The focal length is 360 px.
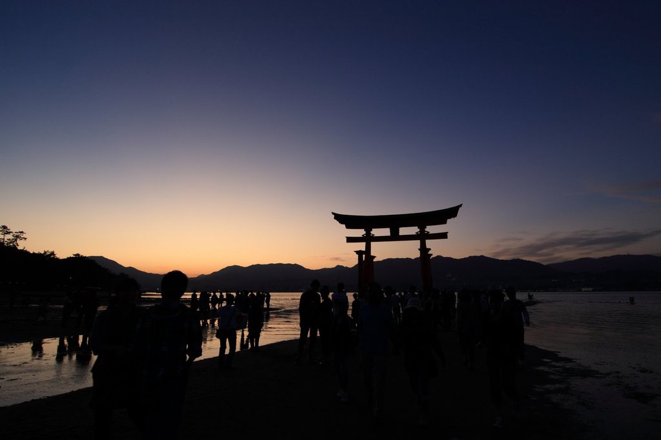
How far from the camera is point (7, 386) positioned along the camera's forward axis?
7848 millimetres

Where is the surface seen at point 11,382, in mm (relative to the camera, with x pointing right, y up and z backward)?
(-7327, -3727, -8250)

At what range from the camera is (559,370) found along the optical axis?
9.69 m

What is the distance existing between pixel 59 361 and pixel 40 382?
2.85 metres

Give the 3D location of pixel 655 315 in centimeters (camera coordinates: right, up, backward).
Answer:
(2939, -867, -3250)

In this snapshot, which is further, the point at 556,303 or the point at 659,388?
the point at 556,303

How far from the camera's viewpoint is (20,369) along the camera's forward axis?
9.59m

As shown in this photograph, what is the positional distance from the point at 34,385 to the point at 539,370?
12310 millimetres

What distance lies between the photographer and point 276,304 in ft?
222

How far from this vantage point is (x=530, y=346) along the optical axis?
1411cm

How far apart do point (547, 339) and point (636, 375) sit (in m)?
7.91

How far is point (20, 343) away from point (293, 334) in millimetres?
11831

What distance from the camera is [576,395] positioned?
7.20 metres

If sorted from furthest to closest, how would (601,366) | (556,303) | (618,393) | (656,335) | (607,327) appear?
(556,303), (607,327), (656,335), (601,366), (618,393)

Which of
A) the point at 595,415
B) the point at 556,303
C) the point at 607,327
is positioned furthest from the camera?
the point at 556,303

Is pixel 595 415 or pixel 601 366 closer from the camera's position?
pixel 595 415

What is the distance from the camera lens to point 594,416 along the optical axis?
235 inches

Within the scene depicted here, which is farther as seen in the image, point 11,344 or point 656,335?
point 656,335

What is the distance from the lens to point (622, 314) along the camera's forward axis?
112 ft

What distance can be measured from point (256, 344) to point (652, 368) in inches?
484

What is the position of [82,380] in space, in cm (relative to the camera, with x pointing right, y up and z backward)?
(-589, -383, -855)

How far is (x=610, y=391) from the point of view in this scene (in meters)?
7.65

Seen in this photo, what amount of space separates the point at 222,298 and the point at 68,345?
21982 mm
